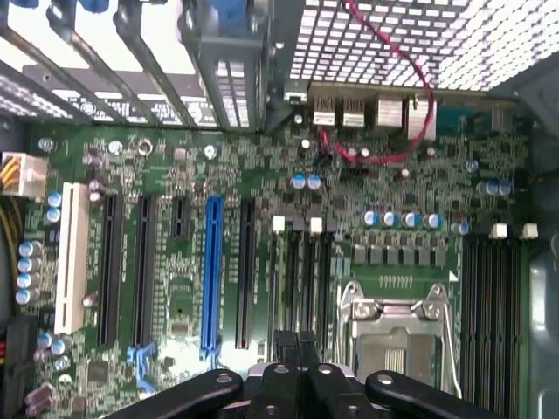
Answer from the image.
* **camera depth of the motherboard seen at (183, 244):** 215 mm
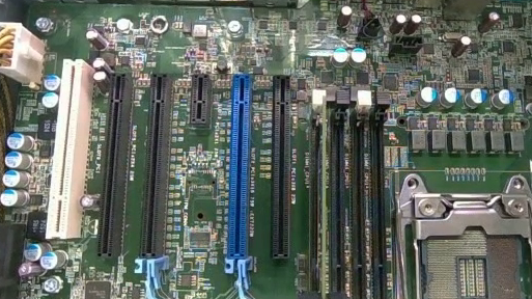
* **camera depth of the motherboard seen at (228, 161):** 210 mm
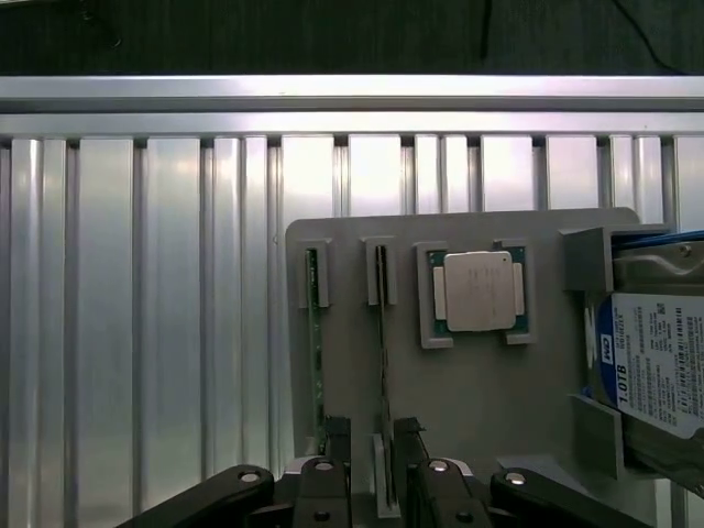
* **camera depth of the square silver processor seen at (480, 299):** 235 mm
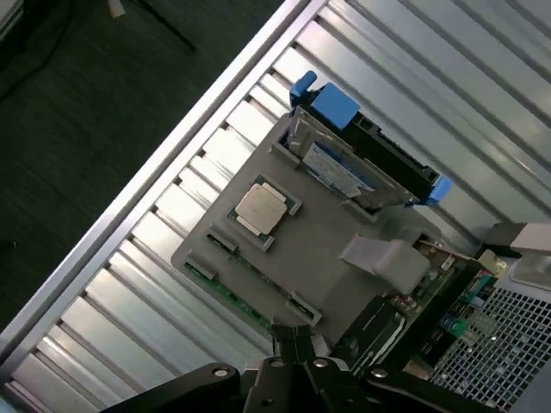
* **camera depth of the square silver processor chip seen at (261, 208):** 349 mm
